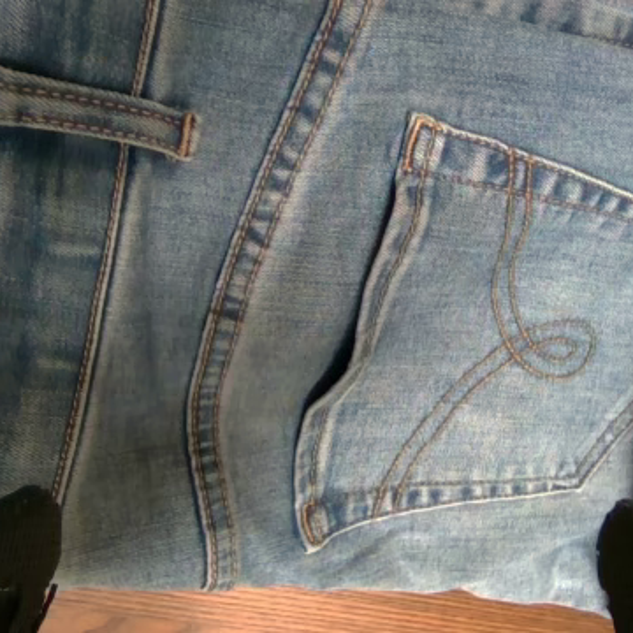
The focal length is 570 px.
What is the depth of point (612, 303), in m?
0.208
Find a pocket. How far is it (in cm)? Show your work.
Pixel: (521, 327)
Opposite edges: (449, 506), (570, 170)
Size in the image = sqrt((570 - 449)**2 + (506 - 170)**2) = 357 px
Actual size ~ 12.8 cm
Depth = focal length * actual size / size in the image = 570 * 12.8 / 357 = 20.4 cm
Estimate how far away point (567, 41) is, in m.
0.158
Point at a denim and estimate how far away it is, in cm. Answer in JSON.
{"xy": [345, 220], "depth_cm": 16.2}
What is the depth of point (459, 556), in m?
0.227
